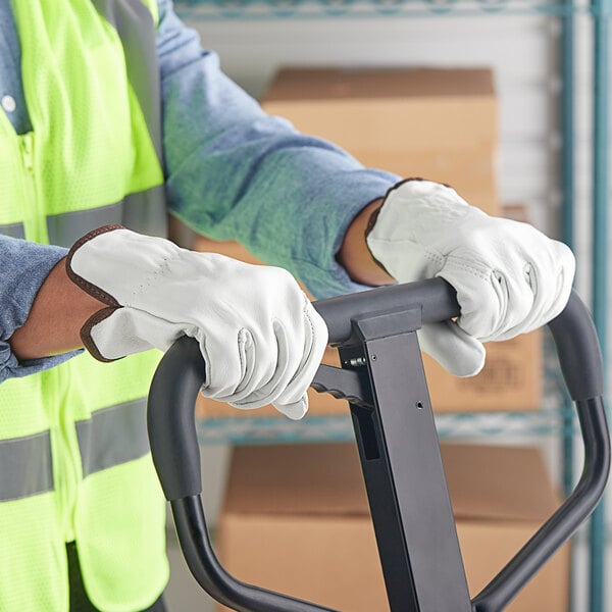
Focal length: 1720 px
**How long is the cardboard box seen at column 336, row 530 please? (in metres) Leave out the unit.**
0.4

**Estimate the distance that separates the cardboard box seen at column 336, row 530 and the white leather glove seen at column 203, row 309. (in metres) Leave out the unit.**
0.9

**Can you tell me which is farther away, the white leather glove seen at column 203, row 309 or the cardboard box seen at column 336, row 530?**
cardboard box

